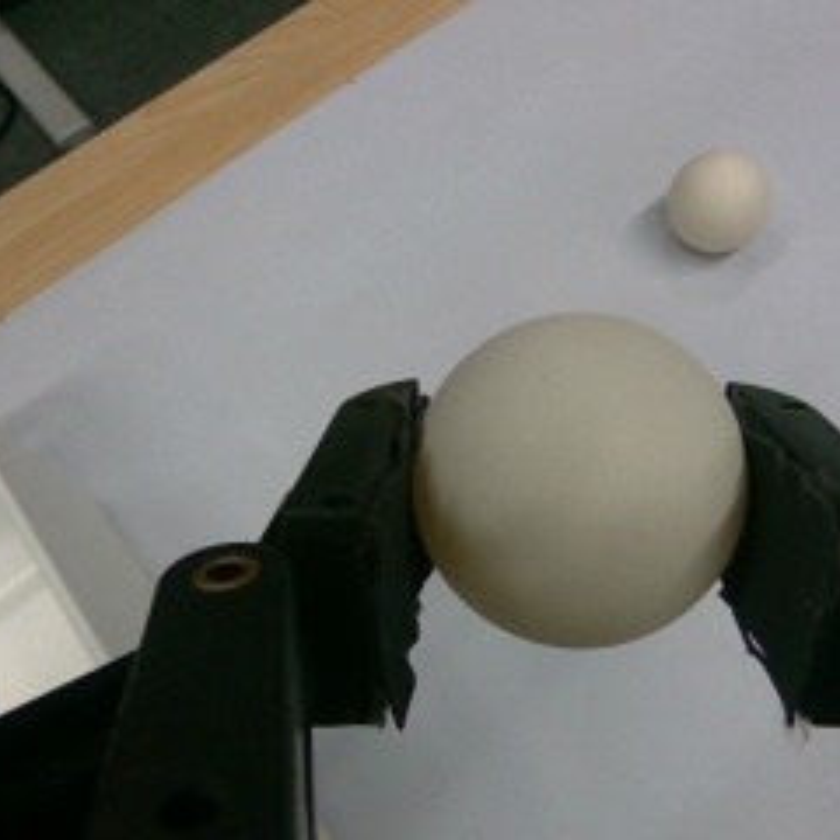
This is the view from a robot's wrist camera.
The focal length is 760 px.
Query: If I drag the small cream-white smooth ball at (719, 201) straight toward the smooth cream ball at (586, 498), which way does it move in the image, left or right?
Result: Left.
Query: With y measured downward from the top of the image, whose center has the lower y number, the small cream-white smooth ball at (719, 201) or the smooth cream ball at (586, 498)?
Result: The small cream-white smooth ball.
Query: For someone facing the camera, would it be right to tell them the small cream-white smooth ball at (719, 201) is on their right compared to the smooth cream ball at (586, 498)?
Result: No.
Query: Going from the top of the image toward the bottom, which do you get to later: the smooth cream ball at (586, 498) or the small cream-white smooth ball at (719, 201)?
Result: The smooth cream ball.
